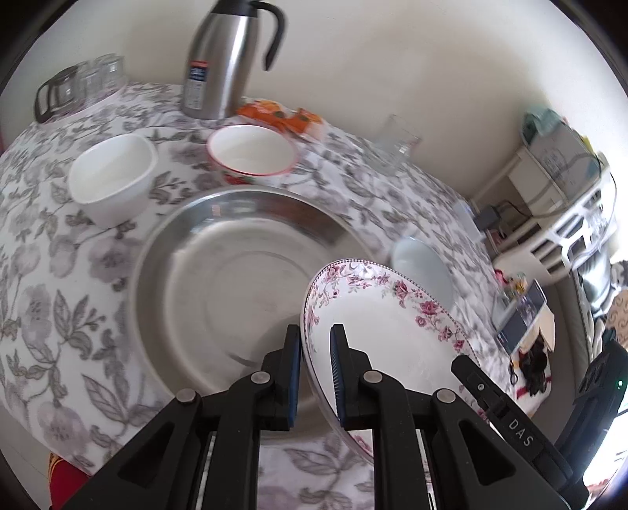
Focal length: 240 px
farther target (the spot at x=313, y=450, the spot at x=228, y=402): The spot at x=313, y=450.
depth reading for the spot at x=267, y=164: 0.322 m.
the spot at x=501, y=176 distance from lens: 0.540 m.
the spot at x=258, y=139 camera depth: 0.300 m.
